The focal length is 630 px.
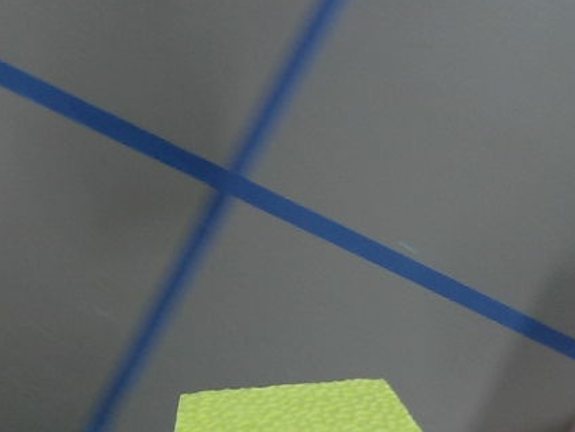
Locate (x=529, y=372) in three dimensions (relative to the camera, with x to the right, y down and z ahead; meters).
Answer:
(0.127, 0.083, 0.338)

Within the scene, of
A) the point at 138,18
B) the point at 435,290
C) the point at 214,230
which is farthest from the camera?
the point at 435,290

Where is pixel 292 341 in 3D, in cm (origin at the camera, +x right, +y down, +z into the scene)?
(0.2, 6.3, 31.4)

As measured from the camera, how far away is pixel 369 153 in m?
0.306

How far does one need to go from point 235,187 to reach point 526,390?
0.189m

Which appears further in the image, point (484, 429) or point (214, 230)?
point (484, 429)

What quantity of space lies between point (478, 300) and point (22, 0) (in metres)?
0.258

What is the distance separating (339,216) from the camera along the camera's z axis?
308 millimetres

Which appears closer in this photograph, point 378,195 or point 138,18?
point 138,18

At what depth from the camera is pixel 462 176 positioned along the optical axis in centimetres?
31.5

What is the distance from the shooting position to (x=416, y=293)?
320 mm

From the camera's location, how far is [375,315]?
0.319 meters

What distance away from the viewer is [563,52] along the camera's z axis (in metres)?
0.313

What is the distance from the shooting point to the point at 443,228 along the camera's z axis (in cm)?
31.7

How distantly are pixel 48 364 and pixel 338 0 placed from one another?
218 mm

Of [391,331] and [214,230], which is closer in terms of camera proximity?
[214,230]

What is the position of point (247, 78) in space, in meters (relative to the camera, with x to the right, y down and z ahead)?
(-0.019, -0.063, 0.291)

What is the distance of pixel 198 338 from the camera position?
30.6cm

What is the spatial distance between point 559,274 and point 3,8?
295mm

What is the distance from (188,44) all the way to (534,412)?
260 mm

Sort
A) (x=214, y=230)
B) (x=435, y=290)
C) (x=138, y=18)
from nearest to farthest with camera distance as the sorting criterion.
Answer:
1. (x=138, y=18)
2. (x=214, y=230)
3. (x=435, y=290)

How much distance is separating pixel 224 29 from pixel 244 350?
15.3 centimetres

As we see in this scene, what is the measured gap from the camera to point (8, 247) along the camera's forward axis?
285 millimetres
